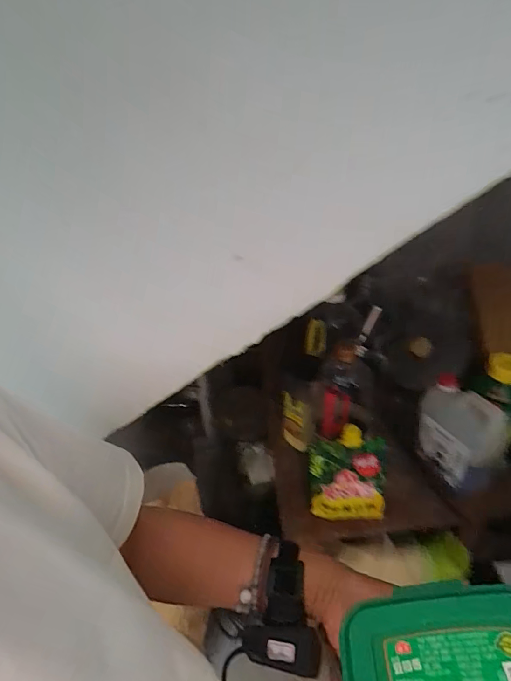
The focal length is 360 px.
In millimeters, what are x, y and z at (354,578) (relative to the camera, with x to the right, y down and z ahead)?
(93, 226, 345)

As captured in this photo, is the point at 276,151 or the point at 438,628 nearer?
the point at 438,628

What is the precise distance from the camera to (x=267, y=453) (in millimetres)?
1131

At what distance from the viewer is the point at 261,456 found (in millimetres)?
1141

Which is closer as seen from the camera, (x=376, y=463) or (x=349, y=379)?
(x=376, y=463)

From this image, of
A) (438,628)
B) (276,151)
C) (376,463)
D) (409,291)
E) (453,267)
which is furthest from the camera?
(409,291)

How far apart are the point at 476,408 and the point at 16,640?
0.639m

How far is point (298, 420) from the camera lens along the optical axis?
75.6 centimetres

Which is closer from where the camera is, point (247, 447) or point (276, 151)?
point (276, 151)

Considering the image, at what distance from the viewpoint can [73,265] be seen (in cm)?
44.5

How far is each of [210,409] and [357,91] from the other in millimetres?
1354

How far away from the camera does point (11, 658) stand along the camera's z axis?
16.3cm

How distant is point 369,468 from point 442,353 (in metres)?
0.569

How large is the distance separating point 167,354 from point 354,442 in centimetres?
33.3

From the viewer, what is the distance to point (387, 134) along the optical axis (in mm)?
242

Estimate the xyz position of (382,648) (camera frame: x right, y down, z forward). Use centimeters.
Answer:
(8.4, 20.5, 24.2)

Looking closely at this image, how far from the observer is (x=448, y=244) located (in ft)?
2.756

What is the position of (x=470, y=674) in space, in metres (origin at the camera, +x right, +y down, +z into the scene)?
(0.131, 0.205, 0.223)

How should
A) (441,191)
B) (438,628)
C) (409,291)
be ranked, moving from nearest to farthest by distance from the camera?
(438,628), (441,191), (409,291)

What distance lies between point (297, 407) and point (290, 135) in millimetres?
561

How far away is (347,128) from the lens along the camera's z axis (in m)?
0.238

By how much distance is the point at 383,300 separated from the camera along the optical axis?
1028mm

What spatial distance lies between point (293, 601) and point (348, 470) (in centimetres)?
29.8
